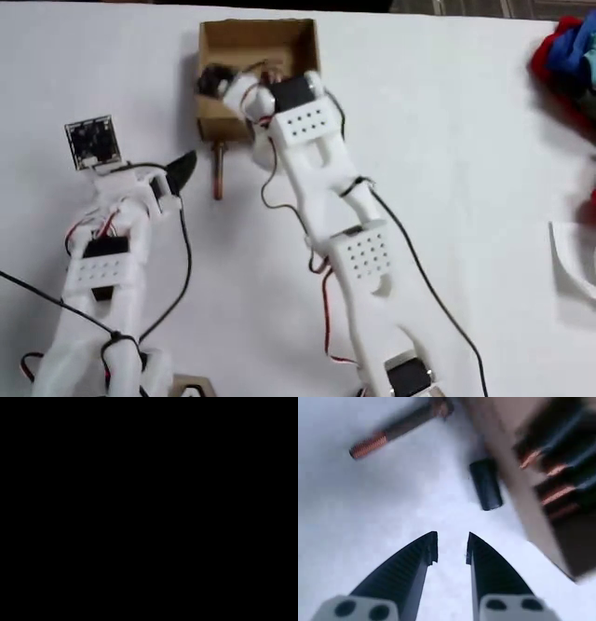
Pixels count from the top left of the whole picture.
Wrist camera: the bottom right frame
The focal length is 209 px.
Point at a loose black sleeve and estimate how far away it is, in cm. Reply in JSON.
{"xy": [485, 484], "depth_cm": 14.4}
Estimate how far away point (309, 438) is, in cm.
13.8
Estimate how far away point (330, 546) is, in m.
0.16
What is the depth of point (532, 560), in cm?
17.9
